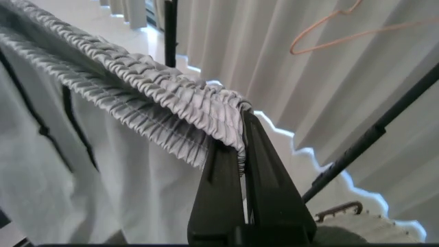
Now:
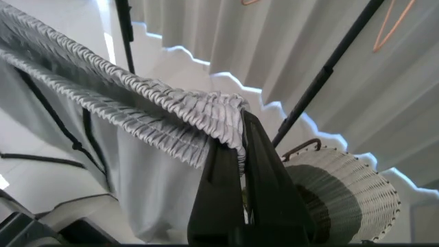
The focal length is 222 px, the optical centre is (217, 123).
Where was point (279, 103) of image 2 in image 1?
[312, 149]
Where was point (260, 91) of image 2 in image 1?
[293, 135]
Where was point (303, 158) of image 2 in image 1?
[339, 220]
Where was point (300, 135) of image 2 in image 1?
[333, 188]
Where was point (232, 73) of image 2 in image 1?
[265, 112]
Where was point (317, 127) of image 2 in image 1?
[354, 182]
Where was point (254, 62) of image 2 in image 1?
[289, 104]
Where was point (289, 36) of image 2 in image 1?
[331, 82]
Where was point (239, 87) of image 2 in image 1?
[271, 128]
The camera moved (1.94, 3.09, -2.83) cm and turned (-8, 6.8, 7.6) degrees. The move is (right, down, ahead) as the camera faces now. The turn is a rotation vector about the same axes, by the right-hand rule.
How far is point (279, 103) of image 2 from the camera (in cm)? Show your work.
In image 1: (312, 149)
Lens distortion: small
With the camera's turn undone = (312, 149) rotated by (8, -6.8, -7.6) degrees = (282, 107)
Shift in y = 107 − 103 = 4 px, too small to triangulate
Depth by eye ≈ 141.8 cm
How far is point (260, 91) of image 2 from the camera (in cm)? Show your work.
In image 1: (293, 135)
Lens distortion: small
With the camera's turn undone = (293, 135) rotated by (8, -6.8, -7.6) degrees = (264, 96)
Shift in y = 96 − 91 = 5 px, too small to triangulate
Depth by eye ≈ 146.4 cm
